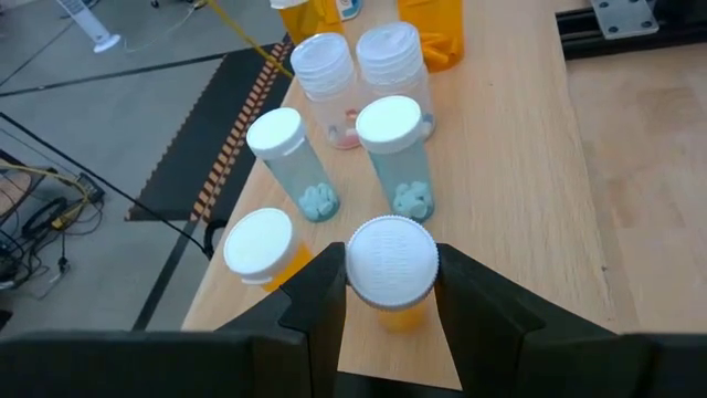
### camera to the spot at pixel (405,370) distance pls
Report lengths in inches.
I'd say 5.5 inches.

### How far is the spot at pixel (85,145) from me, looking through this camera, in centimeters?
Maybe 245.9 centimeters.

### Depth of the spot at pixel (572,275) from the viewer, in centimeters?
The depth is 14.2 centimeters.

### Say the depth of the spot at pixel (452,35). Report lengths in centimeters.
The depth is 23.2 centimeters.

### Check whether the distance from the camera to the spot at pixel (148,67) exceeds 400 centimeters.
No.

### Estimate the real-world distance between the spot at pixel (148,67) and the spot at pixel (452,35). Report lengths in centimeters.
It's about 339.2 centimeters.

